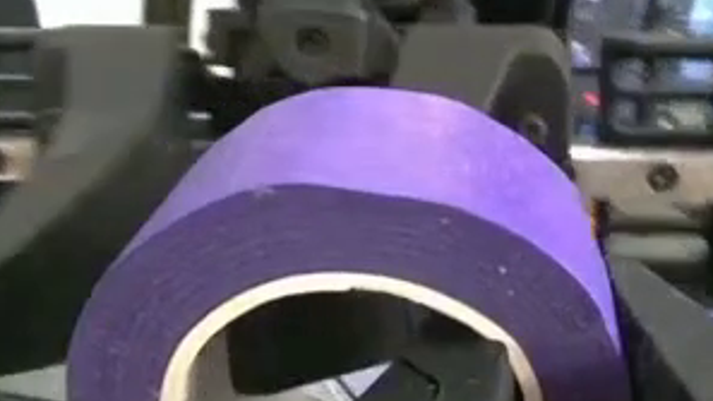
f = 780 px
Operator: Depth estimate for the purple roll located at 358,262, please. Answer in cm. Just the number.
Robot: 8.1
Operator: Which is closest to the camera between the spot at 356,296 and the spot at 322,78?
Robot: spot at 356,296
Operator: How much distance lies between the spot at 344,25 and the purple roll located at 358,262, point to point? Answer in cm. Just the number.
Robot: 10.4
Operator: How far does the camera sit from the spot at 536,382? Answer in cm. Just the number.
Robot: 8.1
Operator: Compute the depth of the spot at 39,238 in camera coordinates. Answer in cm. Just the number.
Robot: 11.6
Operator: Tell me the distance from the camera to the spot at 289,92. Answer in cm. Just the number.
Robot: 18.0
